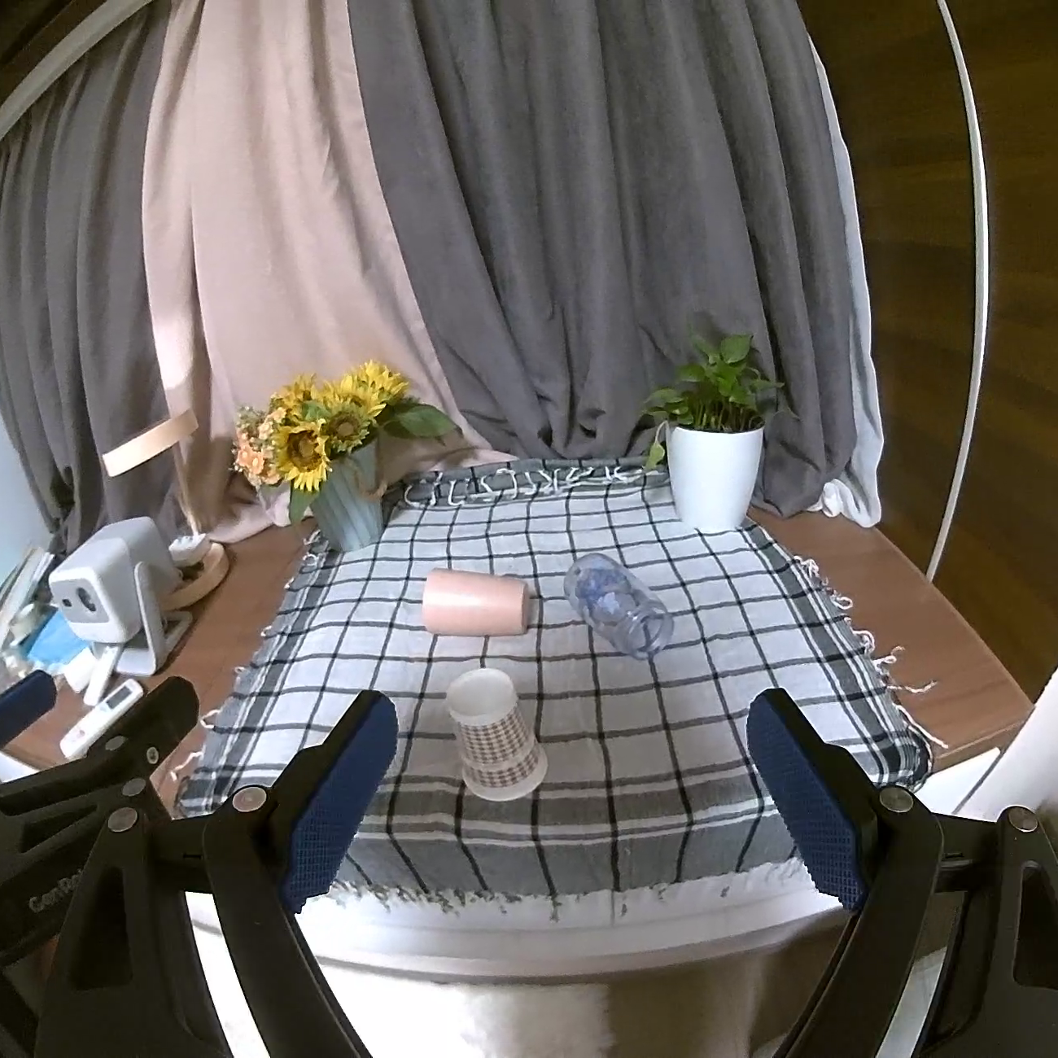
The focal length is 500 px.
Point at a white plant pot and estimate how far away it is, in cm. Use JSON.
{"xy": [710, 468], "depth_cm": 64.4}
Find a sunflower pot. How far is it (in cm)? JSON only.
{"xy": [349, 512], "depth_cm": 70.1}
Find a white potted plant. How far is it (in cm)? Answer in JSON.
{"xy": [715, 409], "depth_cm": 64.4}
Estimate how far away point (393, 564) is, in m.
0.69
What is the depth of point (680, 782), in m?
0.37
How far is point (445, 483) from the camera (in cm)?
83.4
